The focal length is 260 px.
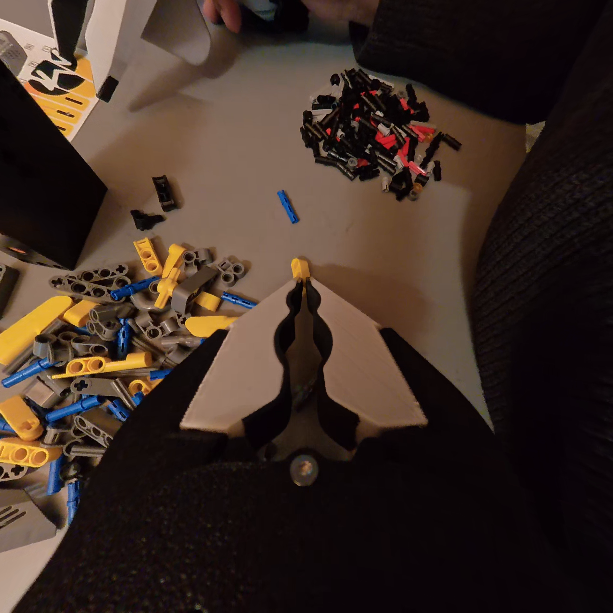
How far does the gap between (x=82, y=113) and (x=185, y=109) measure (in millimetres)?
63

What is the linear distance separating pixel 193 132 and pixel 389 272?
0.546 ft

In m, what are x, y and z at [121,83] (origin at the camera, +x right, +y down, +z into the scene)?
(-0.128, -0.154, 0.178)

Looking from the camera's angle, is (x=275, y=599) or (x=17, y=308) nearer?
(x=275, y=599)

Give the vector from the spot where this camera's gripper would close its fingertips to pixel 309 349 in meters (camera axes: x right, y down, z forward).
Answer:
(0.002, 0.040, 0.003)

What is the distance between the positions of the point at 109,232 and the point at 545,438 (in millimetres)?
262

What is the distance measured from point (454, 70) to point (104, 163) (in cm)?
26.8

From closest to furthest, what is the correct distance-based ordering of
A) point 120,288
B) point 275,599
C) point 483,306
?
point 275,599 < point 120,288 < point 483,306

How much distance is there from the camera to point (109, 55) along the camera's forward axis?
0.141m

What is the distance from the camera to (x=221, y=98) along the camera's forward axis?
18.9 cm

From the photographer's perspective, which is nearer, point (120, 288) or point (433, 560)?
point (433, 560)

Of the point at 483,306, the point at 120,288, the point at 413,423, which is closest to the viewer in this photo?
the point at 413,423

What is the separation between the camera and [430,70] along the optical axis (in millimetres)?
209

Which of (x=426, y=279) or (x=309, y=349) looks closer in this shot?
(x=309, y=349)

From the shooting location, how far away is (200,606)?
0.037 metres

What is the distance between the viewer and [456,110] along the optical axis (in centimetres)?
22.8

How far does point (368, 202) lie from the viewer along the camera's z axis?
0.620 feet

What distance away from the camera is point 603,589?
106 millimetres

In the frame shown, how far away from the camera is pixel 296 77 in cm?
20.6

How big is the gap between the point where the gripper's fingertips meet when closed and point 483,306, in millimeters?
118

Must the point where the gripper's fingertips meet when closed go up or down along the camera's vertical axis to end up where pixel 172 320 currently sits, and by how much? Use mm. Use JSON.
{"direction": "down", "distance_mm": 22}

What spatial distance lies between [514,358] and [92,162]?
27.8 centimetres

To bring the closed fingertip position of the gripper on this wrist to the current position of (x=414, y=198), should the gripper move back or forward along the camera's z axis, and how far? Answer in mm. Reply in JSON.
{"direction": "forward", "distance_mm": 44}

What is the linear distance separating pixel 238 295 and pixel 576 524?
199mm

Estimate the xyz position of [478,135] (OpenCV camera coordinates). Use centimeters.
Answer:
(15.1, -15.0, 22.5)

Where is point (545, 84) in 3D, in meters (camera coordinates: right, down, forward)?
(0.190, -0.176, 0.205)

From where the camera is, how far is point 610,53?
0.121 meters
